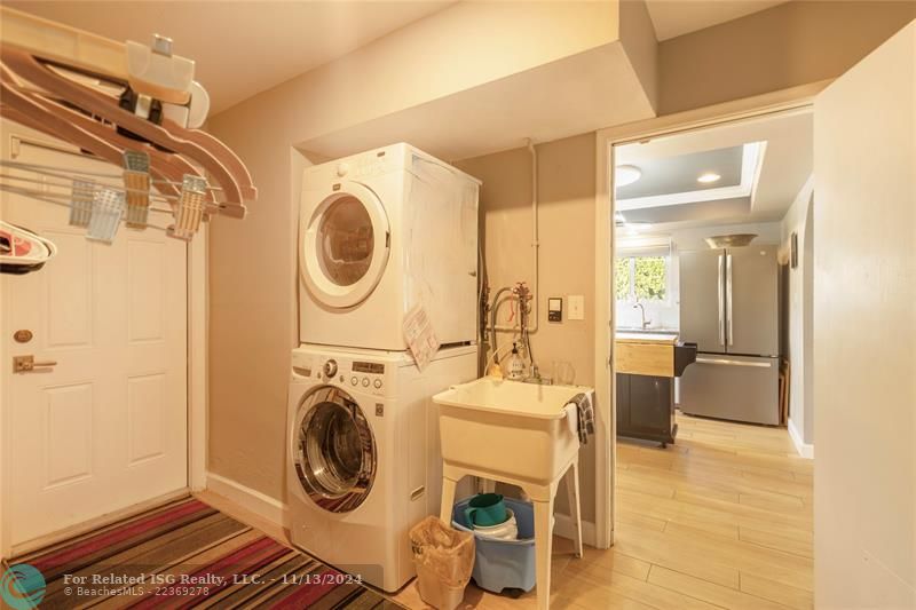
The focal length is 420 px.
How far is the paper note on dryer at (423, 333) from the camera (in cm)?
187.0
